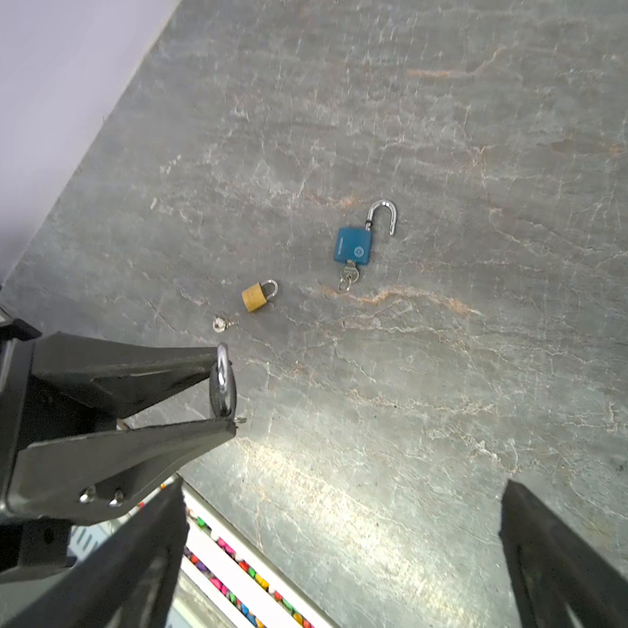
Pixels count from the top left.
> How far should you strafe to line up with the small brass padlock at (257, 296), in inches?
left by 3.6
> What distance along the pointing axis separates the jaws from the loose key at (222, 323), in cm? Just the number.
29.8
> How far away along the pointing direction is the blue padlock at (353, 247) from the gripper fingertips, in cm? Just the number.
30.0
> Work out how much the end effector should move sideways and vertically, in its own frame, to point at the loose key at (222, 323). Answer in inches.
left by 5.4, then down by 4.7
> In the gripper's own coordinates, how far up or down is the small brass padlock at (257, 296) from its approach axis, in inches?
down by 3.4
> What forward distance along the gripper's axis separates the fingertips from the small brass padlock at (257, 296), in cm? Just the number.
29.7
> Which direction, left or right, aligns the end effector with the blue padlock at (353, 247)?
right
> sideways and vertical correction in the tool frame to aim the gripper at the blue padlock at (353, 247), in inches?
right by 0.6, then down by 1.3
